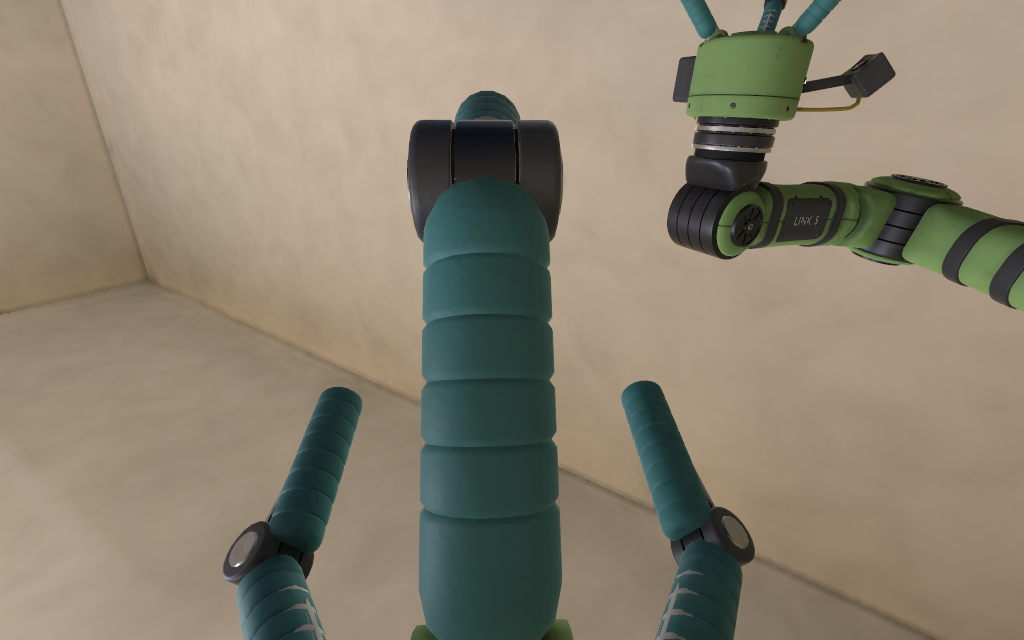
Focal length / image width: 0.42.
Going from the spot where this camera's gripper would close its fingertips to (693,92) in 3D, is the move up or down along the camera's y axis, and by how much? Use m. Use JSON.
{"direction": "up", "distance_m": 0.188}

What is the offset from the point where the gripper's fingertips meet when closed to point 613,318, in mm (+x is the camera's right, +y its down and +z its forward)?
(568, -11, 2343)

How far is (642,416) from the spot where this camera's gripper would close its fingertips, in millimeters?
54

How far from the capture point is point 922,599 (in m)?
2.113

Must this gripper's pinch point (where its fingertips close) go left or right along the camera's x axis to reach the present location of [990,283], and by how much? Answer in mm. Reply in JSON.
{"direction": "right", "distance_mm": 430}

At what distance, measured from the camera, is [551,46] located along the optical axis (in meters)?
2.159

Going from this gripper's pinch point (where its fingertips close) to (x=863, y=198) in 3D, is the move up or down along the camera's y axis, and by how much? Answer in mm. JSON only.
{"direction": "up", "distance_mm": 129}

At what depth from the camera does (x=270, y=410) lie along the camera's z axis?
3.516 metres

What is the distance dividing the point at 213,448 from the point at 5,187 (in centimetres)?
416.8

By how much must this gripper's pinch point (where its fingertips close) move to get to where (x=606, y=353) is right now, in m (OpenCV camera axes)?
(0.550, 0.190, 2.443)

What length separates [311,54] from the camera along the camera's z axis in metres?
3.008

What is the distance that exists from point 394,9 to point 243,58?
1619 millimetres

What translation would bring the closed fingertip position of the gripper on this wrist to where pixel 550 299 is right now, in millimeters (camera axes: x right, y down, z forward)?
(10, -5, -86)

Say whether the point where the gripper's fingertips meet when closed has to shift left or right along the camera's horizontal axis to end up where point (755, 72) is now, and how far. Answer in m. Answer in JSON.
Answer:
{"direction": "right", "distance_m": 0.183}

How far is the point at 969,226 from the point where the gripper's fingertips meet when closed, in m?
0.528

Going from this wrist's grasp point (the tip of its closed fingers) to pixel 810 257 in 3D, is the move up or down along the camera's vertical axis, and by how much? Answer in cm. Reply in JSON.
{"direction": "up", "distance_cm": 26.6}

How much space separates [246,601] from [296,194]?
13.264 feet

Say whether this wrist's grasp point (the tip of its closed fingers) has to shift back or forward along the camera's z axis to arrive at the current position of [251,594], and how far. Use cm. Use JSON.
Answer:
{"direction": "back", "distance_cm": 3.5}

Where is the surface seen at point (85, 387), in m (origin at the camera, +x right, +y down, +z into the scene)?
(-3.520, 0.557, 3.691)

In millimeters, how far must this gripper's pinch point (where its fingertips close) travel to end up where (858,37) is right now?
2157
